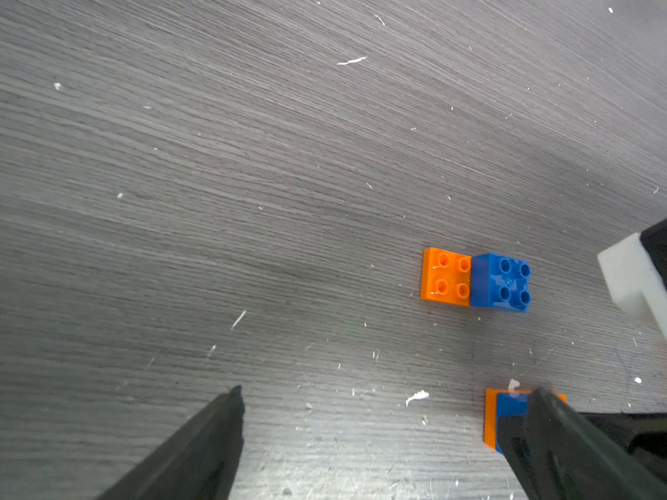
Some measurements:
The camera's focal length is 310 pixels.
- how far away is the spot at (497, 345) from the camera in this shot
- about 207 mm
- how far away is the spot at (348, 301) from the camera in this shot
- about 186 mm
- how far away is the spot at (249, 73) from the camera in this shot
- about 195 mm
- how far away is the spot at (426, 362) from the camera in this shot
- about 192 mm
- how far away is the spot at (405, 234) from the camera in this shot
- about 203 mm
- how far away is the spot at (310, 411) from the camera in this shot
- about 172 mm
